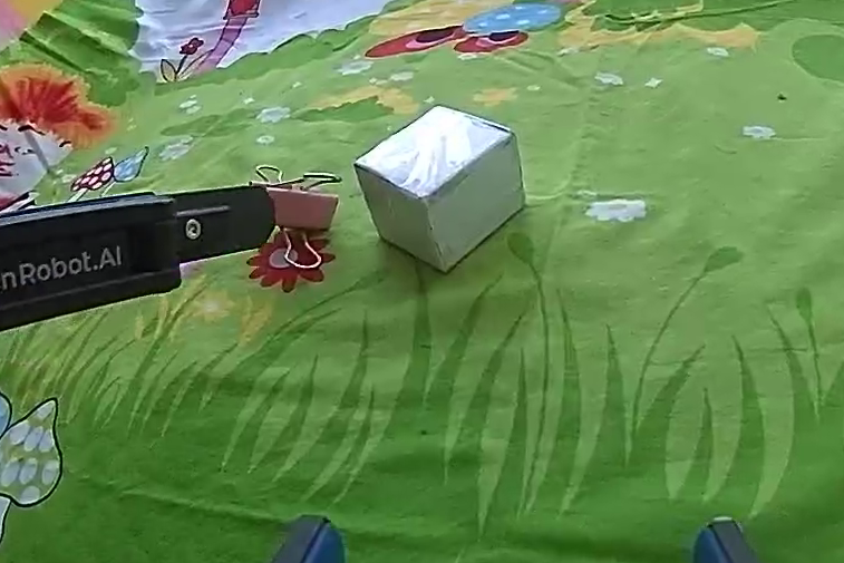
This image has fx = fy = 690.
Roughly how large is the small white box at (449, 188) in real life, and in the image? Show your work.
Real size: about 4.9 cm
Opposite edges: (405, 128), (485, 237)
Apparent size = sqrt((485 - 405)^2 + (237 - 128)^2) = 135 px
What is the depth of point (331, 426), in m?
0.205
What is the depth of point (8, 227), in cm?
9.5
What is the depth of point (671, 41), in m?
0.313
